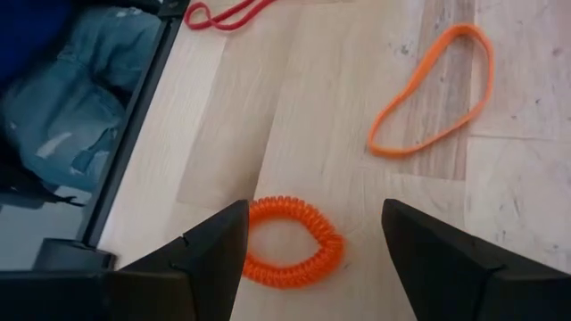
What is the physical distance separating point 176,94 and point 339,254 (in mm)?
142

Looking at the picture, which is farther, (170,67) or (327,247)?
(170,67)

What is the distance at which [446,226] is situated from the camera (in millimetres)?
81

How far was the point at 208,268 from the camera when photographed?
0.219 ft

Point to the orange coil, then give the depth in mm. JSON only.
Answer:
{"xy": [293, 241], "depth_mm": 135}

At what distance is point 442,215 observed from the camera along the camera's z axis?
0.393ft

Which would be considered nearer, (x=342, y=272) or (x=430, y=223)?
(x=430, y=223)

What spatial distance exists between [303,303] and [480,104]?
4.67 inches

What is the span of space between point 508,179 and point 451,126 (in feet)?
0.101

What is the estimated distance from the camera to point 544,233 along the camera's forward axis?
0.108m

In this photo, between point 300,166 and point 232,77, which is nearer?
point 300,166

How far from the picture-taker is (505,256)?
2.49 inches

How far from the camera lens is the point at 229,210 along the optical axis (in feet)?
0.305

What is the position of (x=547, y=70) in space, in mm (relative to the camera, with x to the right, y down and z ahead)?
(114, -40, 125)

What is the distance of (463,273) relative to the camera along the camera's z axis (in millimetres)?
64

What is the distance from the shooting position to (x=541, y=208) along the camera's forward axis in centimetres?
11.0

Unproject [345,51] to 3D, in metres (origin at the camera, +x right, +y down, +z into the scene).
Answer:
(0.033, -0.061, 0.160)

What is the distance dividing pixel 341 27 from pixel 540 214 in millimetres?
131
